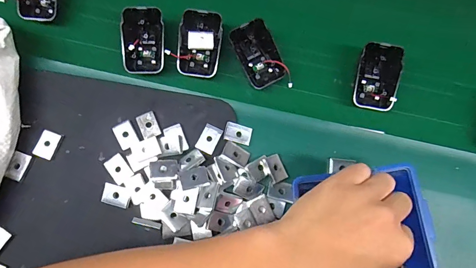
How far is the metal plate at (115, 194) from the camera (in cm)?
33.3
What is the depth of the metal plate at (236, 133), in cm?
35.1
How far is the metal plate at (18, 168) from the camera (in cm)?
34.0
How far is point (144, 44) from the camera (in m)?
0.350
